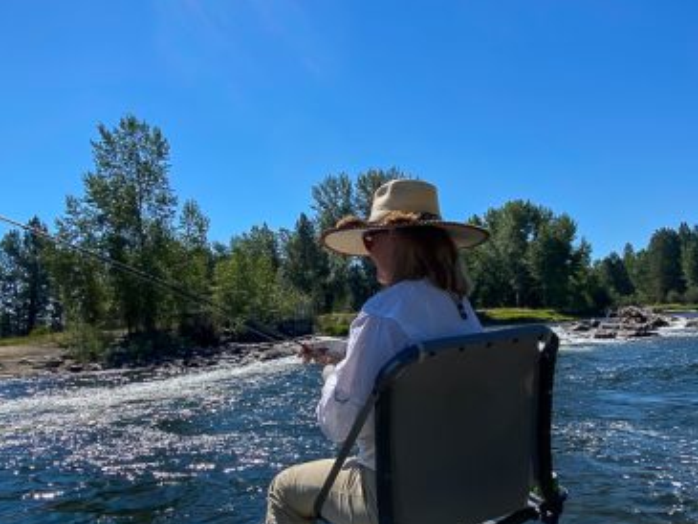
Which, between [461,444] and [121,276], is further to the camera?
[121,276]

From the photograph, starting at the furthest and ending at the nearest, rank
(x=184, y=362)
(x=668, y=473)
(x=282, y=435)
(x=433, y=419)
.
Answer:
1. (x=184, y=362)
2. (x=282, y=435)
3. (x=668, y=473)
4. (x=433, y=419)

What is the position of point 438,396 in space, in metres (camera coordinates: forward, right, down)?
(2.37, 0.35, 0.52)

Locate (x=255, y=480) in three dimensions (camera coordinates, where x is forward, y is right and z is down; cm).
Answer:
(918, -135, 323)

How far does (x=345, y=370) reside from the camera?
256 cm

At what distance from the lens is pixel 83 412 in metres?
17.9

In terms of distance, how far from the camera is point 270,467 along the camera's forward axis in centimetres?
992

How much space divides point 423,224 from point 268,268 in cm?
5600

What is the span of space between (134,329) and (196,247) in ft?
26.4

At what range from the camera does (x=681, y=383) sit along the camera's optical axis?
16.7 meters

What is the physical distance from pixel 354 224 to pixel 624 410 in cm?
1233

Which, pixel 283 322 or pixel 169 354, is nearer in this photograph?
pixel 169 354

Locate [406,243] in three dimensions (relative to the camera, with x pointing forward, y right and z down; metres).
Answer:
(2.94, 0.28, -0.08)

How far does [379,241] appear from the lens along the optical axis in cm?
308

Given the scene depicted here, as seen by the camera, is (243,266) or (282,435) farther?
(243,266)

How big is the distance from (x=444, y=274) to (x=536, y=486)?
1.16 m

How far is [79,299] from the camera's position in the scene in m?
42.5

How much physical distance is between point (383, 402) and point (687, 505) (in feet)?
20.2

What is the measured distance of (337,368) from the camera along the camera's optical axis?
8.77 feet

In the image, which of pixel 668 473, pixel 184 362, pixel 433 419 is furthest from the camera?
pixel 184 362

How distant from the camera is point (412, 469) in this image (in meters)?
2.38

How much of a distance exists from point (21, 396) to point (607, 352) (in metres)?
23.9

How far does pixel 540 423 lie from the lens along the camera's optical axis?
278 cm
